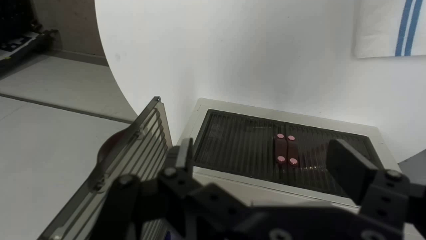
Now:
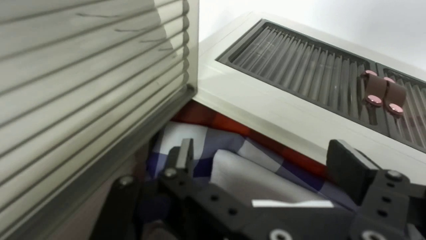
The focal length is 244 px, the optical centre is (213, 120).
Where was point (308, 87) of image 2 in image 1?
[243, 161]
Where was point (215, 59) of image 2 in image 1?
hidden
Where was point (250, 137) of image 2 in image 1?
hidden
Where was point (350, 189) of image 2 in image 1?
on the gripper
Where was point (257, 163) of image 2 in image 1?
hidden
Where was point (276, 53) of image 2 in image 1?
[221, 137]
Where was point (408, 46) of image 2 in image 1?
[301, 108]
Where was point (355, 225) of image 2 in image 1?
on the gripper
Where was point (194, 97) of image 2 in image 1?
hidden
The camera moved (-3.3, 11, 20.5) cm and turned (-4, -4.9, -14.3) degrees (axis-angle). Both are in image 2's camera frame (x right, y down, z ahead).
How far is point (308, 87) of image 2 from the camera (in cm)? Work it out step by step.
Match in image 1: (243, 161)
Lens distortion: small
Corrected for the turn = (243, 161) rotated by (4, 4.9, 14.3) degrees = (255, 153)
Shift in y = 153 − 87 = 66 px
Pixels from centre = 153 − 120 = 33 px
Depth = (focal length × move down − pixels from centre × move ahead) / shift = (244 × 11 − 33 × 20.5) / 66 = (2684 − 676.5) / 66 = 2007.5 / 66 = 30.4 cm
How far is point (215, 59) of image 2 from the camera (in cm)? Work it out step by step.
Match in image 1: hidden, so can't triangulate
Depth ≈ 30.5 cm
